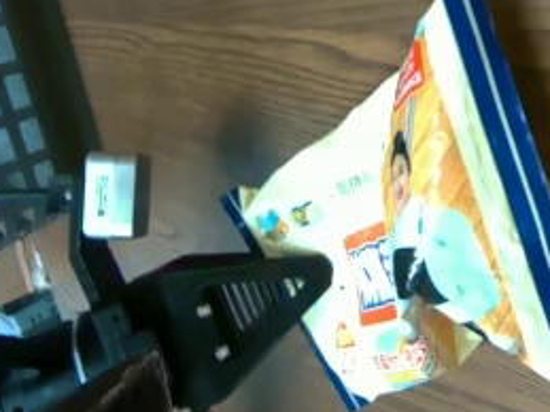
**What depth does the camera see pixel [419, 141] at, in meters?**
about 0.218 m

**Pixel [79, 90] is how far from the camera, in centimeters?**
about 59.5 cm

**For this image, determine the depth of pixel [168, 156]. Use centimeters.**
about 51.6 cm

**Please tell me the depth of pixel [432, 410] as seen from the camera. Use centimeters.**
about 36.9 cm

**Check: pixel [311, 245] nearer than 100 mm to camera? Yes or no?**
no

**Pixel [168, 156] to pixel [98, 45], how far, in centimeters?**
about 10.4 cm

